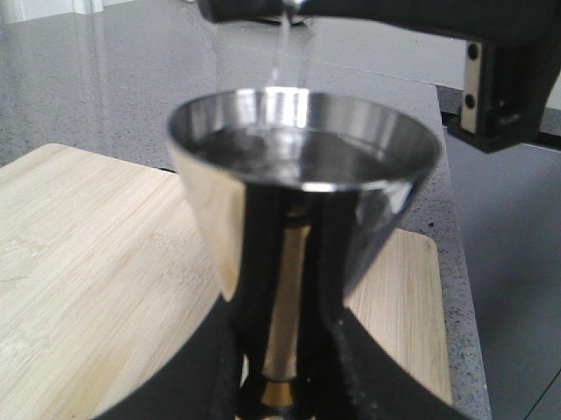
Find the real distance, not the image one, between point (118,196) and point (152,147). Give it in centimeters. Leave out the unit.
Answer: 11.2
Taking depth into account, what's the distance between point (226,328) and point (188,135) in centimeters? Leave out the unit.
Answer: 4.1
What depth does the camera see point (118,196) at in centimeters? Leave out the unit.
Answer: 27.1
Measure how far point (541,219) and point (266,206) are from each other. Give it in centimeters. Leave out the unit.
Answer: 73.4
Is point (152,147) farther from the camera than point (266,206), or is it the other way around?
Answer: point (152,147)
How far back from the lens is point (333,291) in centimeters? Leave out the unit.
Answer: 7.5
